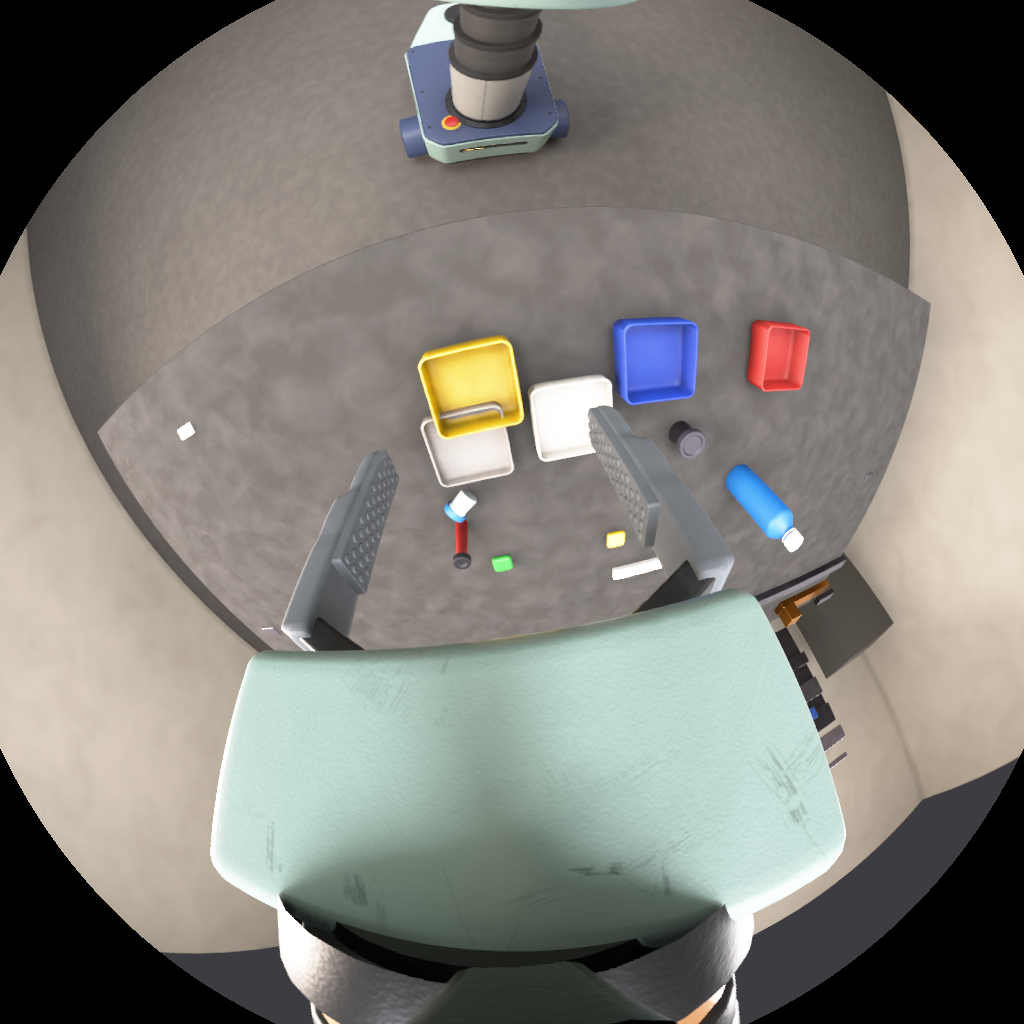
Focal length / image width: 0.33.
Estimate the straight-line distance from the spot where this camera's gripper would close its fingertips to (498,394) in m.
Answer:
0.239

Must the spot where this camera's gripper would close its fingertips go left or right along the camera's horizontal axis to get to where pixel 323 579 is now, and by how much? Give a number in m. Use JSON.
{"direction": "left", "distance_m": 0.040}

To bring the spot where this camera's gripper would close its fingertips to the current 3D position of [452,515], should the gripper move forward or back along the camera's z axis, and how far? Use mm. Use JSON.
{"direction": "forward", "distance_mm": 283}

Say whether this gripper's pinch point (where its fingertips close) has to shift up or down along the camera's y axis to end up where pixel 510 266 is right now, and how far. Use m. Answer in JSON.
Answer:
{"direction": "up", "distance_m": 0.208}

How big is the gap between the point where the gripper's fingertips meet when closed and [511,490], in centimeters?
30.7

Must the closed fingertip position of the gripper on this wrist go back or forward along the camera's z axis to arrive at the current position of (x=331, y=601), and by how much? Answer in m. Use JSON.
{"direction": "back", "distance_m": 0.052}

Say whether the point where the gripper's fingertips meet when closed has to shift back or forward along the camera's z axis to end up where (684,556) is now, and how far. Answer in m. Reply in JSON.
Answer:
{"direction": "back", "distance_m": 0.064}

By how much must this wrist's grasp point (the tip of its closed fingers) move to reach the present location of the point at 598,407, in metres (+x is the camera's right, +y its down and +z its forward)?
(0.042, -0.012, -0.011)

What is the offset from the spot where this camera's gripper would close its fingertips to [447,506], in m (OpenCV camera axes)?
(-0.071, 0.020, 0.287)

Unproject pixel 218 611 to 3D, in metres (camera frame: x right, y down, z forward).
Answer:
(-2.195, 0.744, 1.795)

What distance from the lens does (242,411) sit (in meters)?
0.311

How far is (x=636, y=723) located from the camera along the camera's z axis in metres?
0.031

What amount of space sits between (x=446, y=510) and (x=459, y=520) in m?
0.021

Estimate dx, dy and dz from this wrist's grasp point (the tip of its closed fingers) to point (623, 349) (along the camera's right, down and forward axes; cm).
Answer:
(12.0, -13.5, 16.8)

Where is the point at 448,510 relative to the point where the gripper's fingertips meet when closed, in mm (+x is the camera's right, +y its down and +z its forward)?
(-69, 25, 284)

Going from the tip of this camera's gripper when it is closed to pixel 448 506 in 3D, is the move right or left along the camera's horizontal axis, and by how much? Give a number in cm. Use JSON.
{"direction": "left", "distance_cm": 6.9}

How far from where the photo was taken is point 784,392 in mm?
374

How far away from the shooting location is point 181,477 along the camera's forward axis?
34.3cm
